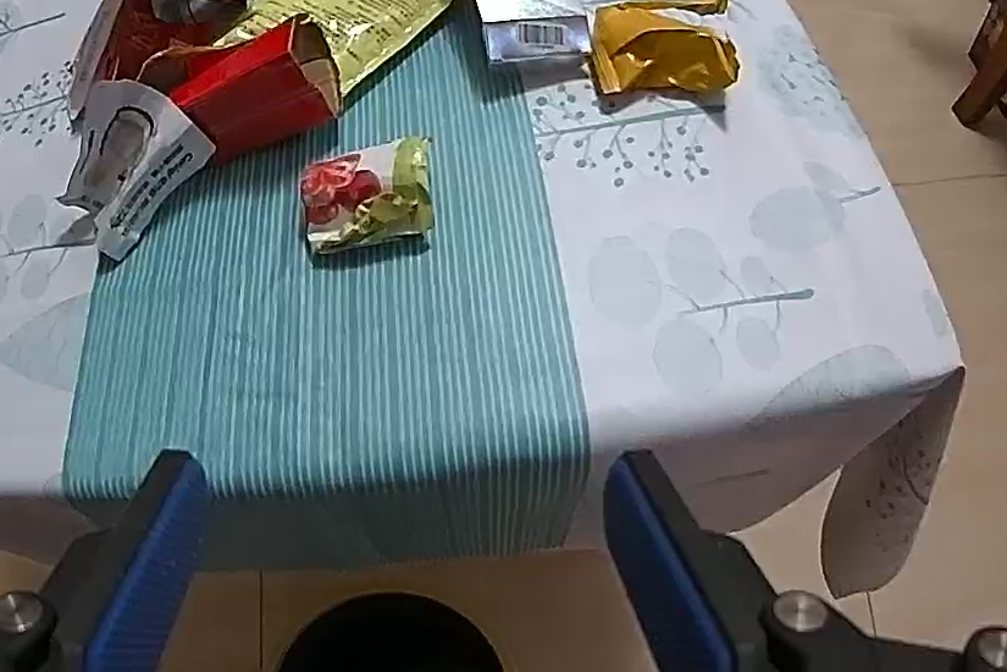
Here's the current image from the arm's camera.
The real width of the red-and-green snack wrapper is roughly 58 mm.
Looking through the camera, the red-and-green snack wrapper is about 330 mm away.
